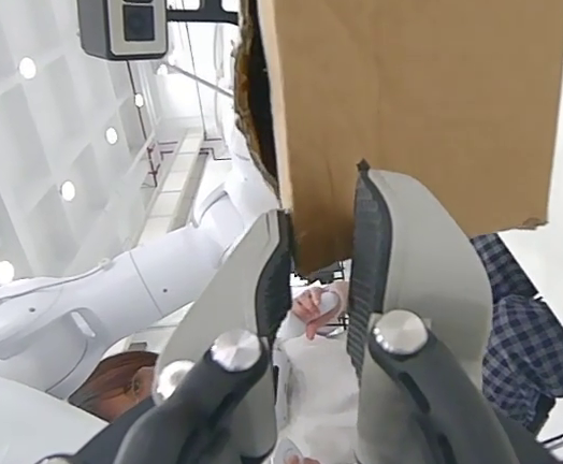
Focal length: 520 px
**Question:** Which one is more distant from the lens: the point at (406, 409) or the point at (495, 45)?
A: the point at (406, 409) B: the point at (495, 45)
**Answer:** B

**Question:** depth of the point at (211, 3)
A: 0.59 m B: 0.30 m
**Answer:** B

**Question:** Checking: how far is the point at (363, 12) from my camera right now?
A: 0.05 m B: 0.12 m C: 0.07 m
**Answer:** B

